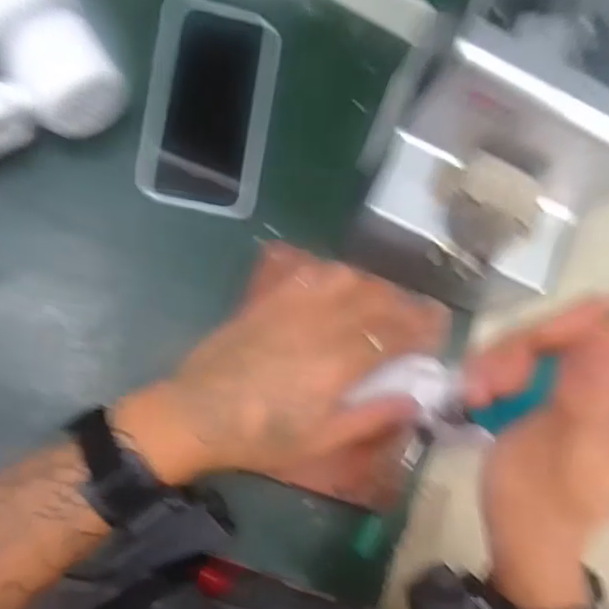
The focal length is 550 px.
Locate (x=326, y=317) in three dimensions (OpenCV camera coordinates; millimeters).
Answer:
(11, 9, 307)

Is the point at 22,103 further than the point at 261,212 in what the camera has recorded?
No

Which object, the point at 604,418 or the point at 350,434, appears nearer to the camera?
the point at 604,418

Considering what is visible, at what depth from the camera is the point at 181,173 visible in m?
0.389

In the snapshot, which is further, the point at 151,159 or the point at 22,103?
the point at 151,159

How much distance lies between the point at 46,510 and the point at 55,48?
27.4cm

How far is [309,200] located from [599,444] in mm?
270

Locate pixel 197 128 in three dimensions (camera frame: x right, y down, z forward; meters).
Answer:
(-0.075, -0.118, 0.399)

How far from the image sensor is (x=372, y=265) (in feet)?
1.378

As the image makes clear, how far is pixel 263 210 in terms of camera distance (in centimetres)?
41.3

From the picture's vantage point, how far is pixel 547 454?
0.221m

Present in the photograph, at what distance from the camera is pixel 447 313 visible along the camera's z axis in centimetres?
37.2

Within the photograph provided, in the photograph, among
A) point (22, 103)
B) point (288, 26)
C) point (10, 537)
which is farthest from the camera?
point (288, 26)

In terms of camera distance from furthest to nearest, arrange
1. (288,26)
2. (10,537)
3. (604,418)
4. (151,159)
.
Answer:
(288,26) → (151,159) → (10,537) → (604,418)

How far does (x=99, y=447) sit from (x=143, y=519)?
2.00 inches

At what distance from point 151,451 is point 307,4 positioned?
341mm

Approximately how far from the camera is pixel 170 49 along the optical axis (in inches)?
15.95

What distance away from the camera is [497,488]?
246 millimetres

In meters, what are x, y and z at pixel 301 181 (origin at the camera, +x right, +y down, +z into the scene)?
(-0.004, -0.087, 0.426)

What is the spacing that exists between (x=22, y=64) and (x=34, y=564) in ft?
0.960

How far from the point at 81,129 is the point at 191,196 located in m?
0.082

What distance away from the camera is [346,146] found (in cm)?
43.7

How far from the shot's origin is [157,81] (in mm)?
399
